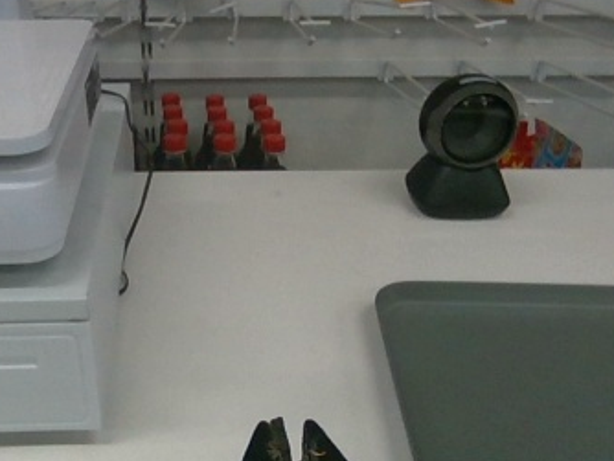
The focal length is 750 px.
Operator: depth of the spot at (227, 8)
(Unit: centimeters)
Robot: 117.6 centimeters.
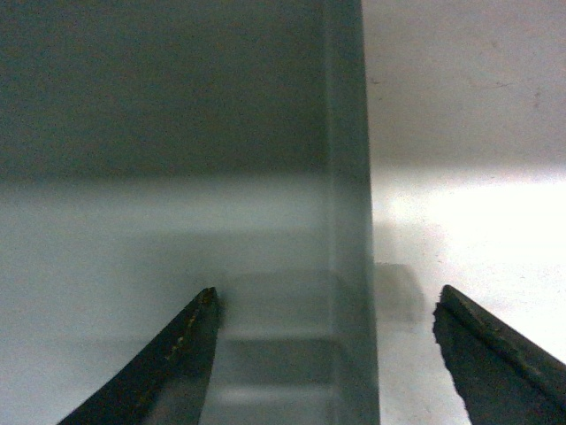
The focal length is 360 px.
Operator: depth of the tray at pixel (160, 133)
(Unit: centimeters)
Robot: 11.2 centimeters.
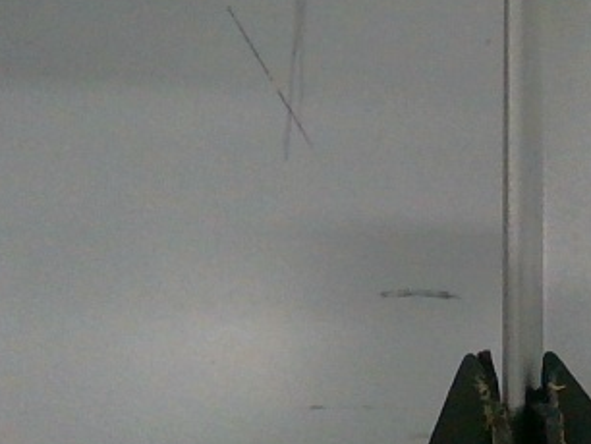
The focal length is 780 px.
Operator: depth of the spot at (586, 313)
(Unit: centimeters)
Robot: 10.7 centimeters.
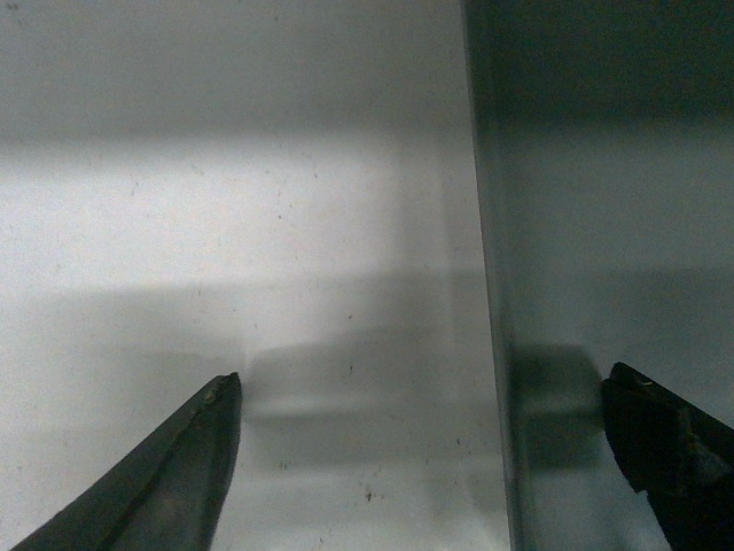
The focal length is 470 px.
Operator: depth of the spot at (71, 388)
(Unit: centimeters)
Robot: 10.0 centimeters.
